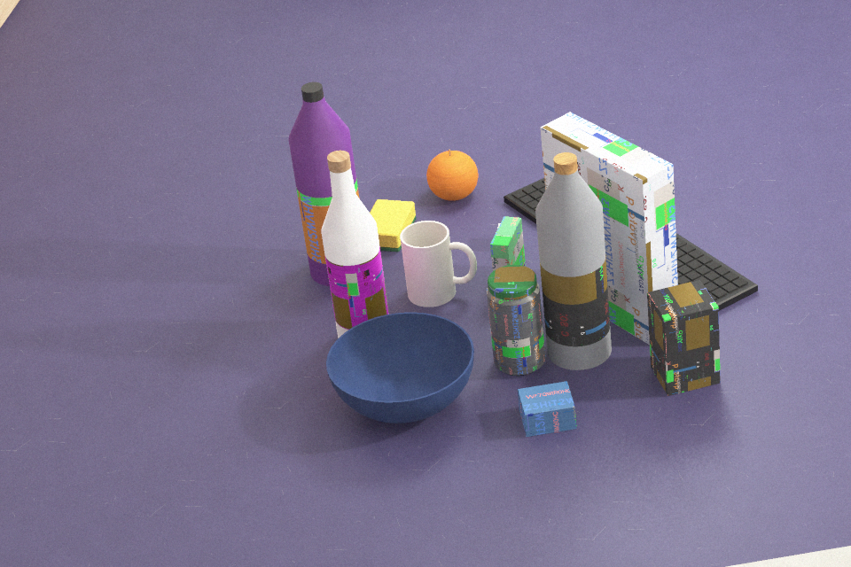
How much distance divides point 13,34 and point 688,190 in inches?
54.07

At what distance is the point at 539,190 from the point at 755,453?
0.686 m

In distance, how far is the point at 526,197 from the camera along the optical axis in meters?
3.121

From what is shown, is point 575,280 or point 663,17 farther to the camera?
point 663,17

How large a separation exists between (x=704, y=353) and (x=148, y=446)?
0.750 m

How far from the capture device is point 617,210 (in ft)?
8.968

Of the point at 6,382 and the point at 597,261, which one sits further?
the point at 6,382

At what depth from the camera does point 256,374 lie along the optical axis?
2851mm

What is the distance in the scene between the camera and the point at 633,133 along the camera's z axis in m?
3.274

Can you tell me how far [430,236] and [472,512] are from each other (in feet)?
1.720

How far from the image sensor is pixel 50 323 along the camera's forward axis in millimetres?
3004

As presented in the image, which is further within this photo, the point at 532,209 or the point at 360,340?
the point at 532,209

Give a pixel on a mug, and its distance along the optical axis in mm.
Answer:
[432,263], 2898 mm

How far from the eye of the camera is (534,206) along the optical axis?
3097 mm

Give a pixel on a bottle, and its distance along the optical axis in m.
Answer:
(352, 252), 2.767 m

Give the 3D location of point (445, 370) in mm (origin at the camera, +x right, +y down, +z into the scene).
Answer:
(27, 119, 2787)

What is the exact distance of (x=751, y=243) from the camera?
298.9 centimetres

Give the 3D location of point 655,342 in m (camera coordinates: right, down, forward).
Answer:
(0.305, 0.078, 2.716)

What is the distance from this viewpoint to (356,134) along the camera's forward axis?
3.361 meters
